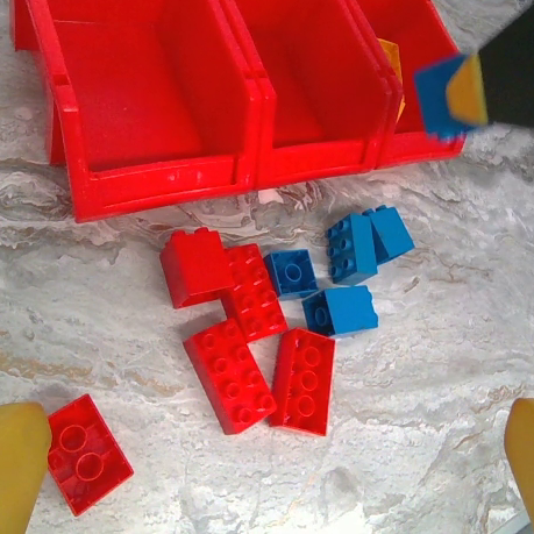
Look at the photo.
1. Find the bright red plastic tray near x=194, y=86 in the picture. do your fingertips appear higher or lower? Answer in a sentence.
The fingertips are lower in the picture.
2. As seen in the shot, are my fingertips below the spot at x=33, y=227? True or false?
True.
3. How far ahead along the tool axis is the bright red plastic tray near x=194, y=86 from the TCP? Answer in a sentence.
The approach depth from the fingertips to the bright red plastic tray near x=194, y=86 is about 29.0 cm.
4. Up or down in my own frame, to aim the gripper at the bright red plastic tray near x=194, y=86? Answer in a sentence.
In the gripper's own frame, pointing straight at the bright red plastic tray near x=194, y=86 requires the gripper to move up.
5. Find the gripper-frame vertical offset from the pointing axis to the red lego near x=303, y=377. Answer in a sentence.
In the gripper frame, the vertical correction needed to align with the red lego near x=303, y=377 is 12.8 cm down.
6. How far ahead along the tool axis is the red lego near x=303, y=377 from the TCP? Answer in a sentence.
The approach depth from the fingertips to the red lego near x=303, y=377 is about 16.6 cm.
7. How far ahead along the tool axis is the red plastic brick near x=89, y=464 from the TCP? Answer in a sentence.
The approach depth from the fingertips to the red plastic brick near x=89, y=464 is about 8.8 cm.
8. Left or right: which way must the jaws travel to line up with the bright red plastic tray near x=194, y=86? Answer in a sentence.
Relative to the gripper, the bright red plastic tray near x=194, y=86 is on the left.
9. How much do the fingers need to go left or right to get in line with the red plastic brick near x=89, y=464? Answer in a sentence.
The left-right offset of the red plastic brick near x=89, y=464 with respect to the end effector is 9.2 cm left.
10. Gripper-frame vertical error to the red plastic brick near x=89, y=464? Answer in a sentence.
The up/down move of the end effector in its own frame that lines it up with the red plastic brick near x=89, y=464 is 11.9 cm down.
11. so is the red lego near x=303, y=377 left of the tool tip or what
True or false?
false
